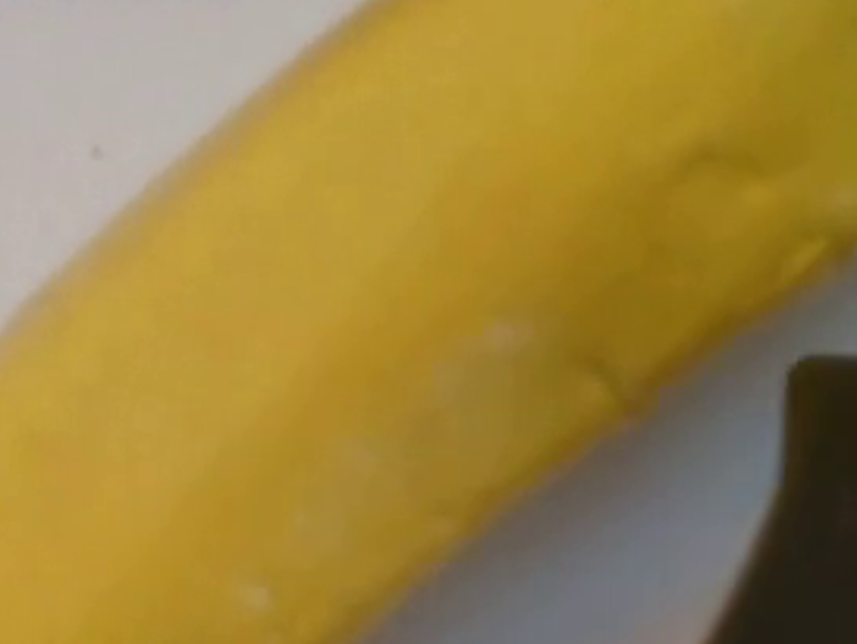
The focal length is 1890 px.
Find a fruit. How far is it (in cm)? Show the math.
Position in the image: (651, 92)
Edges: (311, 54), (625, 417)
Apparent size = √((625 - 311)² + (417 - 54)²) = 480 px
Real size ≈ 3.2 cm
Distance = focal length × real size / apparent size = 1890 × 3.2 / 480 = 12.6 cm
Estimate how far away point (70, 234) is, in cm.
16.5
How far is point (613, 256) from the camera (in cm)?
11.9
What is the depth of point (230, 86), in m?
0.160
